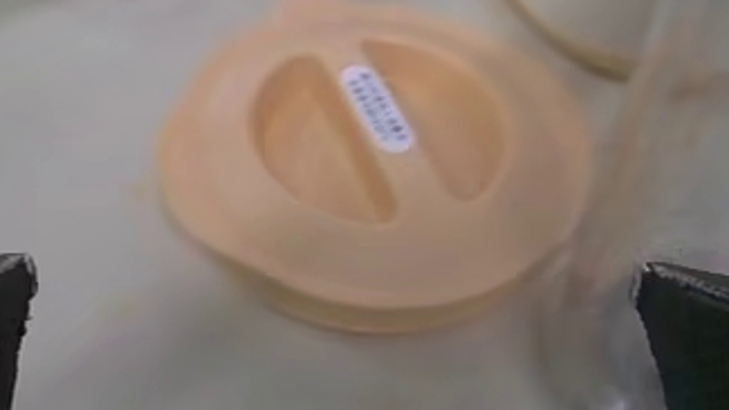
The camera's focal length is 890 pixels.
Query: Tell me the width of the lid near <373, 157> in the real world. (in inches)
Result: 4.9
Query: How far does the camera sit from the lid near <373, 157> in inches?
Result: 10.7
